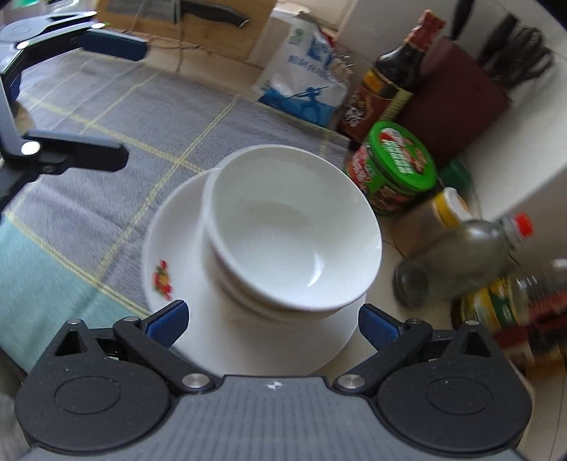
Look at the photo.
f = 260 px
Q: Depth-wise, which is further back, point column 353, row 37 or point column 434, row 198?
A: point column 353, row 37
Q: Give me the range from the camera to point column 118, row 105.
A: approx. 28.7 cm
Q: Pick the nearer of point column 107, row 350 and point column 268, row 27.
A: point column 107, row 350
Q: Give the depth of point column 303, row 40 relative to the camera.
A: approx. 30.9 cm
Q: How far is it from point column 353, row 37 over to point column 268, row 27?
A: approx. 14.5 cm
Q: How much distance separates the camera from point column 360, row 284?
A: approx. 13.5 cm
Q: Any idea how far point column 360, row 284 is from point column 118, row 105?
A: approx. 37.3 cm
